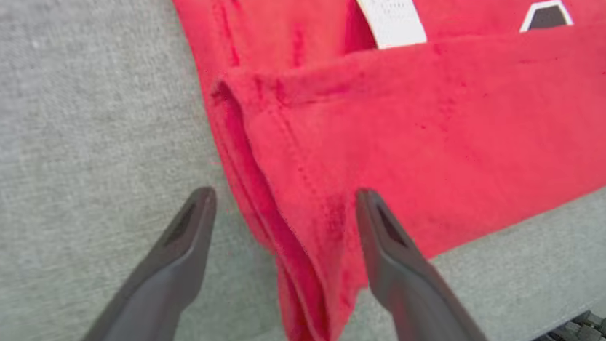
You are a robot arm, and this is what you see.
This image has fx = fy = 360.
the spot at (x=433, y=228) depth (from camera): 14.0 cm
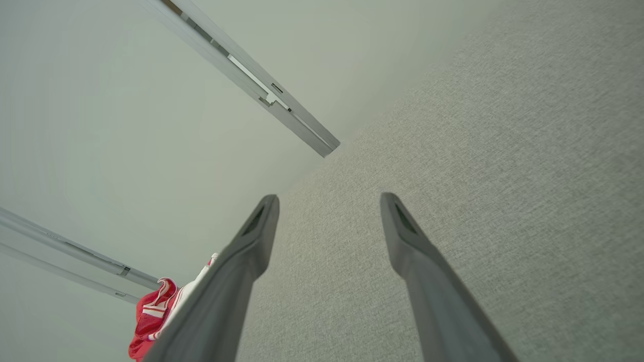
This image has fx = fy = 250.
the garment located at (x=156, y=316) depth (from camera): 46.2 cm
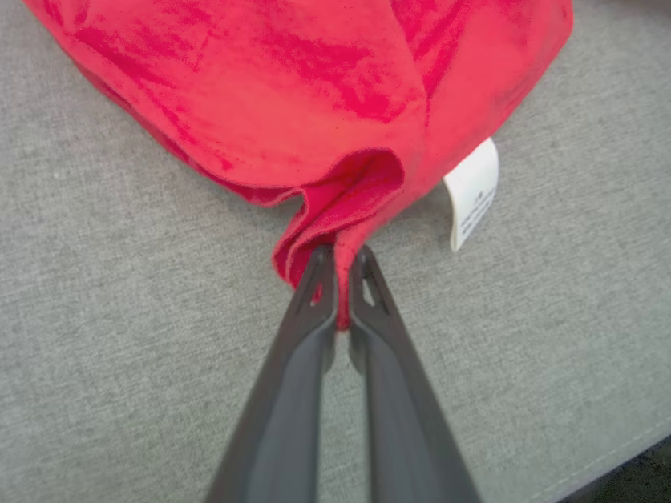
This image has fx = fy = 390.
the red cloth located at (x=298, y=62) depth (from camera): 13.7 cm
